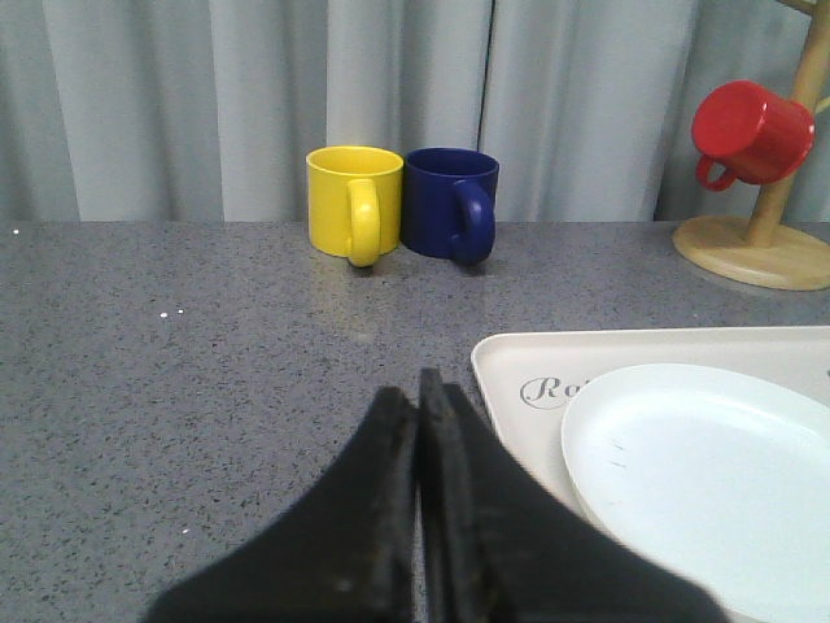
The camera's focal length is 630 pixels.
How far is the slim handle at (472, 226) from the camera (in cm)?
56.0
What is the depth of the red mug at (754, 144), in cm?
52.0
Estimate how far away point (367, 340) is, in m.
0.461
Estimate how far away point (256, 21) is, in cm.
56.4
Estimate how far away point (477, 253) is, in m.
0.553
